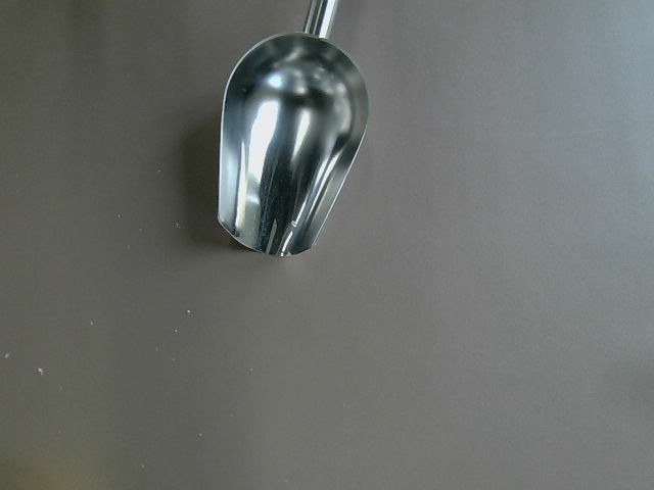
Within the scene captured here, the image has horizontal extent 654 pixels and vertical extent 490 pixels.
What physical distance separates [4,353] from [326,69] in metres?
0.306

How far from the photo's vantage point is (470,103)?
35.6 cm

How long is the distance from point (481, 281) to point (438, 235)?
46mm

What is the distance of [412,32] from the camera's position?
0.361 meters

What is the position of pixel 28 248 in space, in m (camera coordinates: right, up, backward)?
(-0.221, -0.004, -0.347)

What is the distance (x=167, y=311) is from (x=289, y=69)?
0.633 ft

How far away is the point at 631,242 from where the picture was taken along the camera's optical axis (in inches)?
13.67

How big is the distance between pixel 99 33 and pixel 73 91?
5.0 cm

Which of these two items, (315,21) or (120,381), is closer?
(315,21)

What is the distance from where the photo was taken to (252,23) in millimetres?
362

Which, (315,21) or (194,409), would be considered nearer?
(315,21)

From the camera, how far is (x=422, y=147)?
353 mm

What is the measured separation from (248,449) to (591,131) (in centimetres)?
34.4

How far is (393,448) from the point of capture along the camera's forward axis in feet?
1.099

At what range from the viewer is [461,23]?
0.362 m

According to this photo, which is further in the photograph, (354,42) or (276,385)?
(354,42)

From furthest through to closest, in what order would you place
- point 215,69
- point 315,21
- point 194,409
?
1. point 215,69
2. point 194,409
3. point 315,21

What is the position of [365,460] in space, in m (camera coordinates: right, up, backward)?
(0.026, -0.154, -0.334)

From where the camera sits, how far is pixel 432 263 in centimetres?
34.6

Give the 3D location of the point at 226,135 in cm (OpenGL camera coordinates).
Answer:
(-6.9, 7.3, -32.0)

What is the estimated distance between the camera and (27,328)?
0.342 meters

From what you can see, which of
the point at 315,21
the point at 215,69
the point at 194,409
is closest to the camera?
the point at 315,21

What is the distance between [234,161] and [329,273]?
0.340 ft
